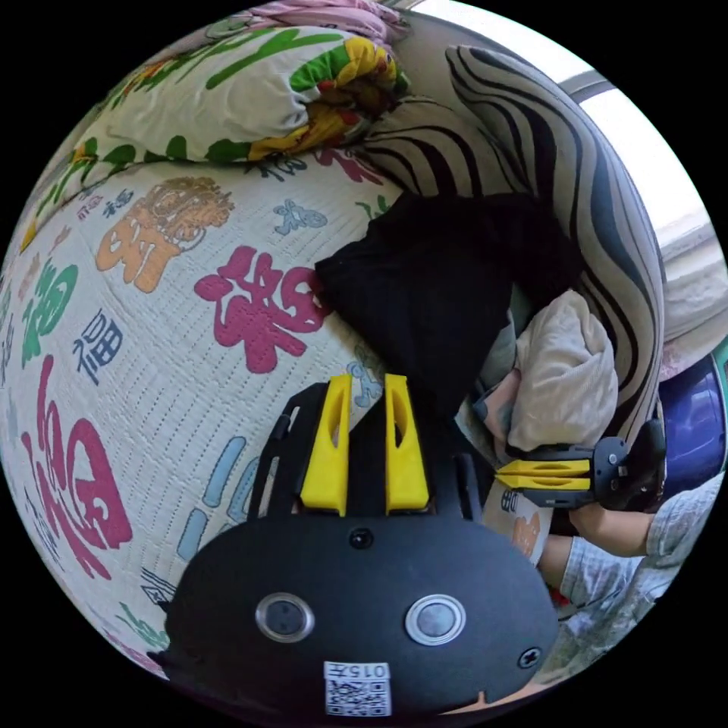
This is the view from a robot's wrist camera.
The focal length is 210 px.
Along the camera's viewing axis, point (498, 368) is 226mm out.
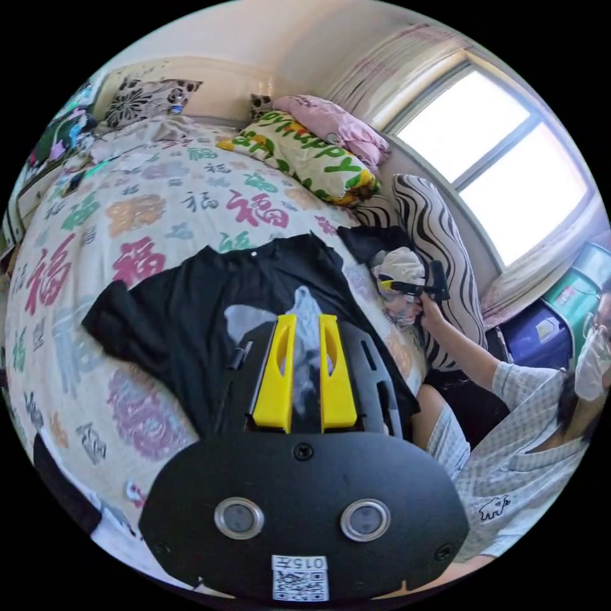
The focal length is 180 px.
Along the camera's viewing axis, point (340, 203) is 907mm out.
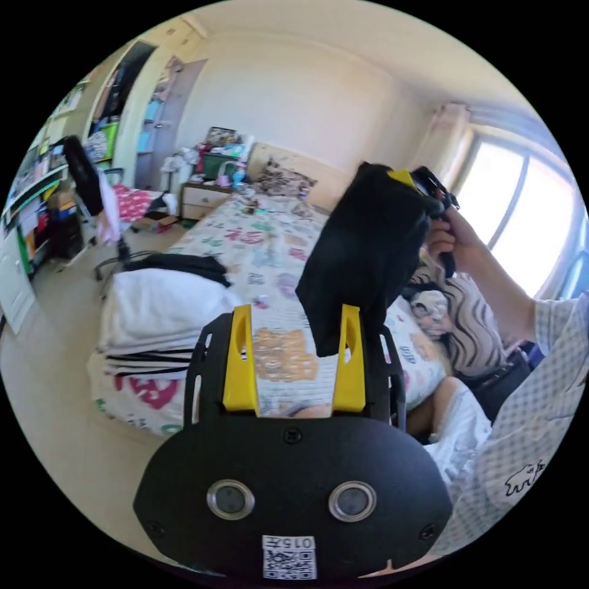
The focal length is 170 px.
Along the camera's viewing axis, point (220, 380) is 68mm out.
